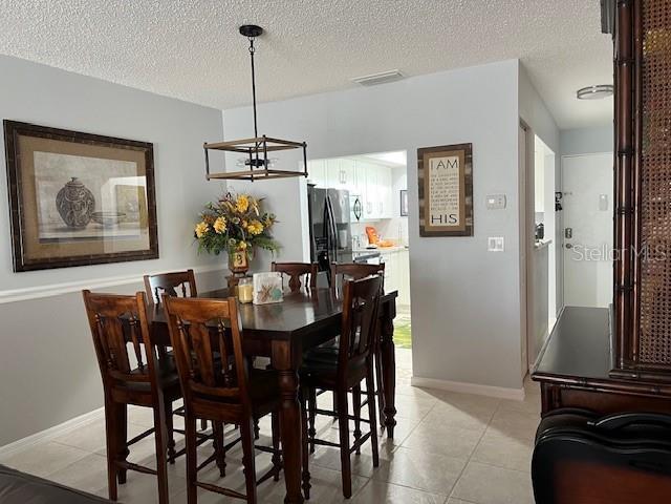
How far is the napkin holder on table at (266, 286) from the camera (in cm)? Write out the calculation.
Edge pixels: (267, 271), (267, 304)
True size ≈ 19.1 cm
Size in the image = 304 - 271 = 33 px
Focal length ≈ 500 px
Depth = focal length × true size / size in the image = 500 × 19.1 / 33 = 289.4 cm
